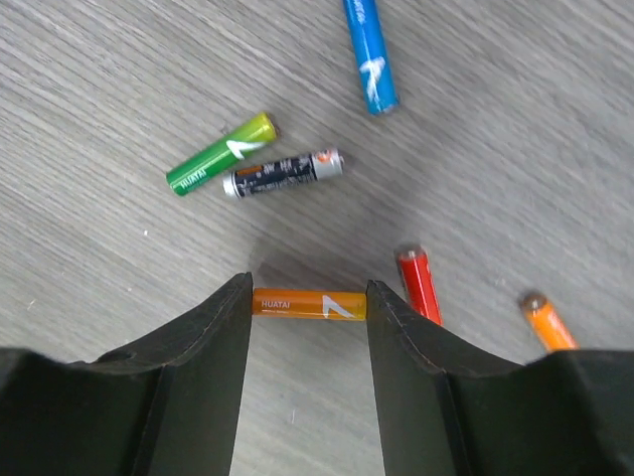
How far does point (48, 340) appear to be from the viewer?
168 mm

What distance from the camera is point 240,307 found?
125 mm

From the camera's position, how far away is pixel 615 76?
132 mm

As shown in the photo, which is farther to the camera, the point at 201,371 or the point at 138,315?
the point at 138,315

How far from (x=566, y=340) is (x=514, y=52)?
10.6 cm

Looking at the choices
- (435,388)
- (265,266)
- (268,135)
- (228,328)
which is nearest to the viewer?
(435,388)

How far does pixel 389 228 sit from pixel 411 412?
0.253 ft

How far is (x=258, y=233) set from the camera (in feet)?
0.50

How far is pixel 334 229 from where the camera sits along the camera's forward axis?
5.91 inches

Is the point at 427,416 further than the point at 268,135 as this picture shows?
No

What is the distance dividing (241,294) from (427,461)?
74 mm

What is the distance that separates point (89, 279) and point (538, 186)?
0.18 meters

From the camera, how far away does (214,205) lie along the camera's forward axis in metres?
0.15

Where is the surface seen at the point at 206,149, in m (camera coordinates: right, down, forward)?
(-0.039, -0.031, 0.138)

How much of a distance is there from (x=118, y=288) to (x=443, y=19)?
0.519 ft

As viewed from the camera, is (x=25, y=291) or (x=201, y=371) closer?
(x=201, y=371)

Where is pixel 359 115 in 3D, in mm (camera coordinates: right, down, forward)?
(15, -44, 140)

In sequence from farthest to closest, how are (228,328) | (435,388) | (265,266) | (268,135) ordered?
(265,266) > (268,135) > (228,328) > (435,388)

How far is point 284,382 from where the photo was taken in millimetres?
167

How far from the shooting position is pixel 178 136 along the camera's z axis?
0.14 m

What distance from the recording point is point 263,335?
16.2cm

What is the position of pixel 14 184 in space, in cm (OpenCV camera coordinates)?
(-11.8, -2.1, 15.2)

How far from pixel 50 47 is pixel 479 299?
0.18 m
